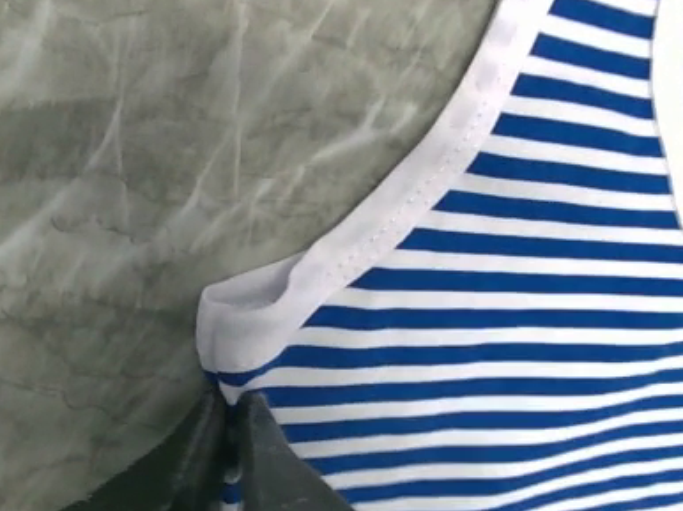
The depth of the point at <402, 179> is 16 cm.
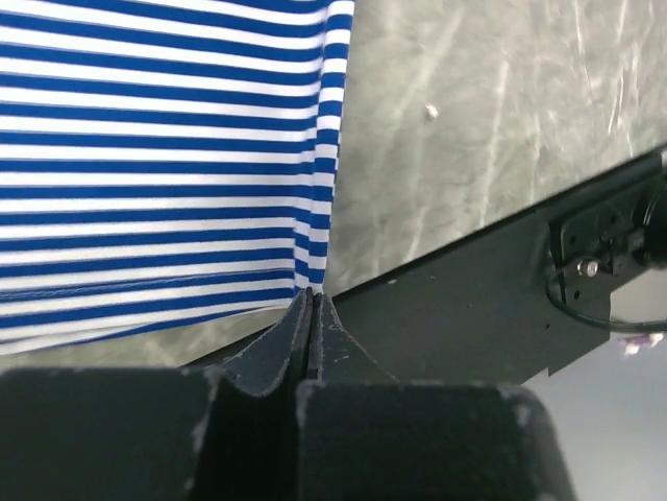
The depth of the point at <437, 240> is 23 cm.
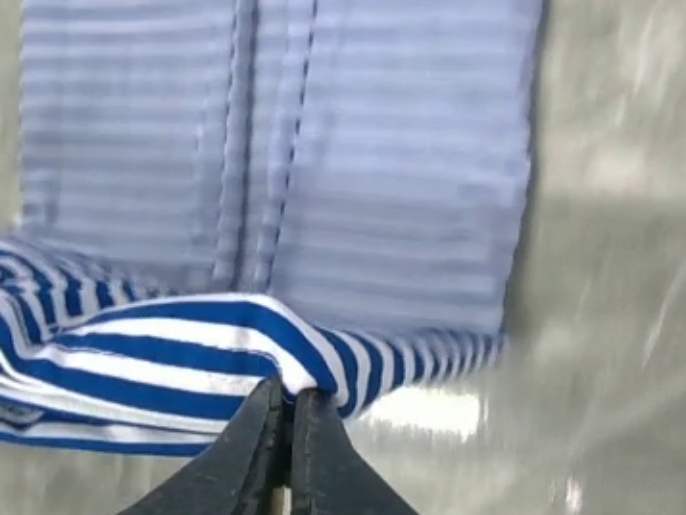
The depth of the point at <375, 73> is 25 cm.
